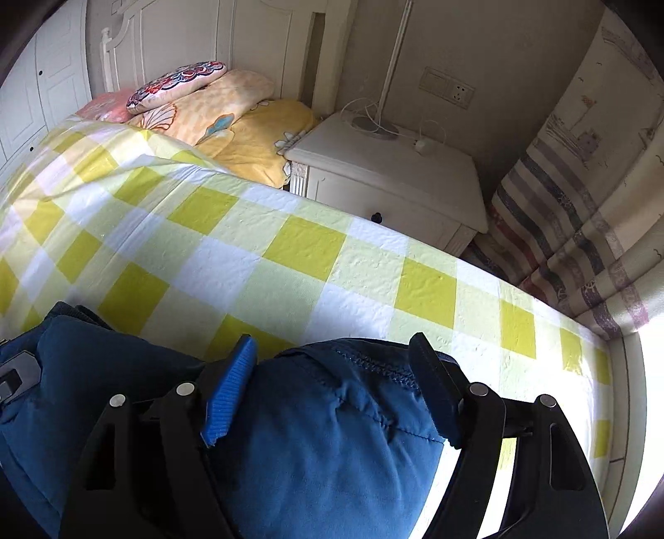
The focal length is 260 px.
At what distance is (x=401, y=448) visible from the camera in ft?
0.320

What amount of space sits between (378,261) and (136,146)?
14.69 inches

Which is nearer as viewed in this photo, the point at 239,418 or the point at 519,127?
the point at 239,418

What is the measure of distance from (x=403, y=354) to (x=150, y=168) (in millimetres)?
351

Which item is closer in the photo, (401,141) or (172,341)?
(172,341)

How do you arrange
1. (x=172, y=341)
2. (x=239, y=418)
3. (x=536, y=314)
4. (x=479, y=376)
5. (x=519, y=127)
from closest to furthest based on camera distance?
(x=239, y=418), (x=172, y=341), (x=479, y=376), (x=536, y=314), (x=519, y=127)

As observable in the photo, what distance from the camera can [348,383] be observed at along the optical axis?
0.371 feet

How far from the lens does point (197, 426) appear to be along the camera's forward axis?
61mm

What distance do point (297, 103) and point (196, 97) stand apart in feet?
1.130

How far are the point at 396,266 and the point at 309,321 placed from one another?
0.096 meters

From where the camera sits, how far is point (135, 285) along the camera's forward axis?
0.164 meters

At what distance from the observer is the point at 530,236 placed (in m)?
0.532

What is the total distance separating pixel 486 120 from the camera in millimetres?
624

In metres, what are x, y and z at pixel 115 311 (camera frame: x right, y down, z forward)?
(-0.174, 0.029, 0.148)

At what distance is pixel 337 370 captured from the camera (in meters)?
0.117

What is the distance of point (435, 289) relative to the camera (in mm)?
220

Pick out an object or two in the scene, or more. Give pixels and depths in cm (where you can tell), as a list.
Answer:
- white nightstand (390, 178): 56.1 cm
- yellow-and-white checked bed cover (248, 257): 20.1 cm
- white headboard (199, 32)
- folded quilt (216, 103): 55.9 cm

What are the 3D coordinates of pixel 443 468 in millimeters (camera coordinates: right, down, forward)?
(78, 138, 131)
